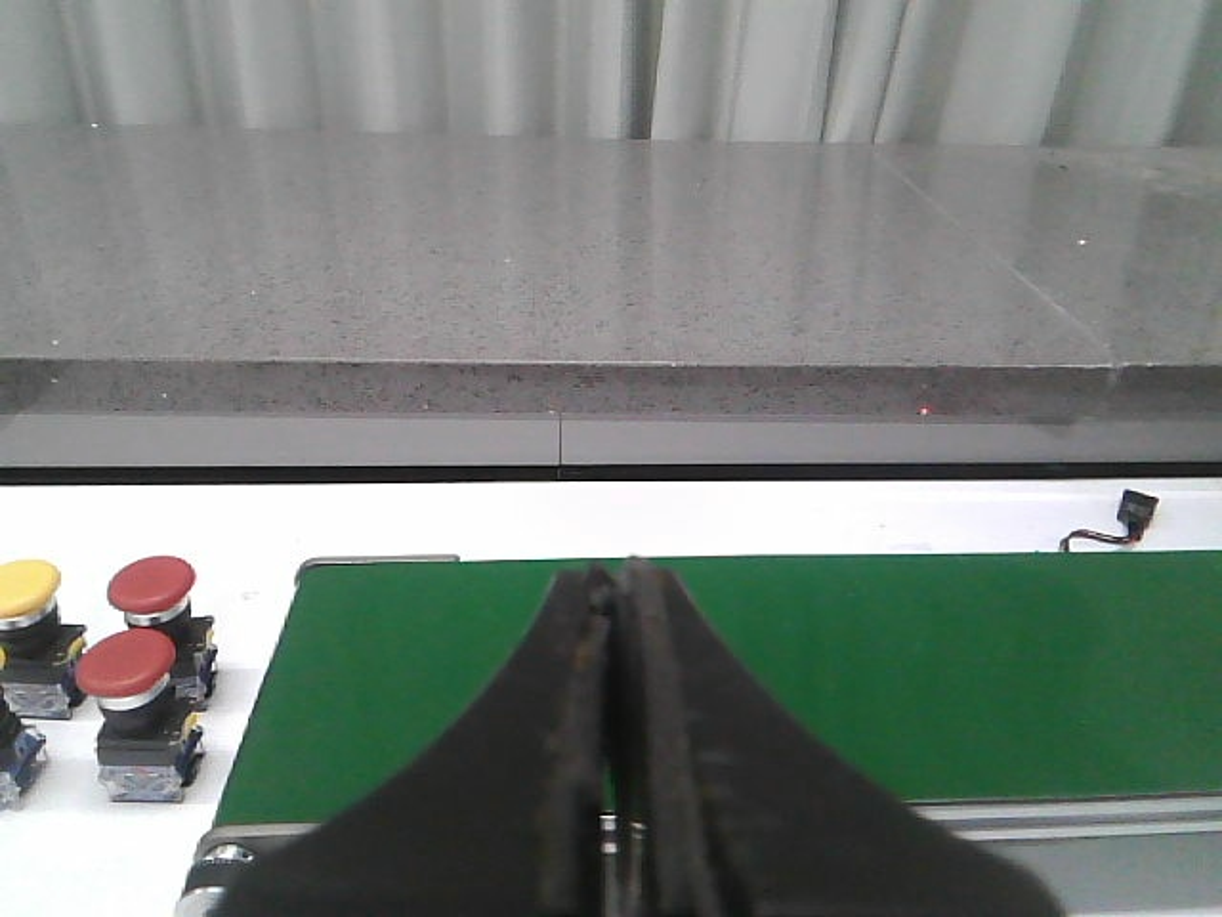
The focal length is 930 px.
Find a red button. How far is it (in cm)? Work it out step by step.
Pixel: (149, 583)
Edges: (109, 585), (191, 585)
Apparent span = 191 - 109 = 82 px
Physical span: about 3.7 cm
Depth = focal length * physical span / apparent span = 930 * 3.7 / 82 = 42.0 cm
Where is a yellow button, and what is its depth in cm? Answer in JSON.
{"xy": [27, 581], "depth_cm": 44.1}
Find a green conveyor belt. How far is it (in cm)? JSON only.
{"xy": [969, 677], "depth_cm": 41.0}
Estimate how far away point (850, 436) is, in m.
0.66
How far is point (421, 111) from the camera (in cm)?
114.6
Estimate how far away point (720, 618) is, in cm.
44.0
